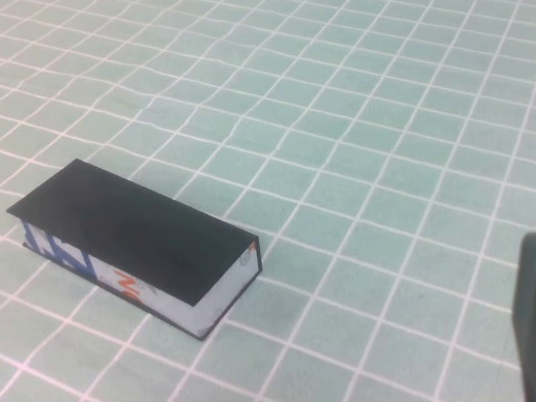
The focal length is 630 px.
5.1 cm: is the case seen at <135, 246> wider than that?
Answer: Yes
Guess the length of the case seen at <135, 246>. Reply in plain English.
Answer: Judging from the image, the case seen at <135, 246> is about 16.8 cm long.
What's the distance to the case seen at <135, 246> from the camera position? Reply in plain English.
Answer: The case seen at <135, 246> is at a depth of 41.6 cm.
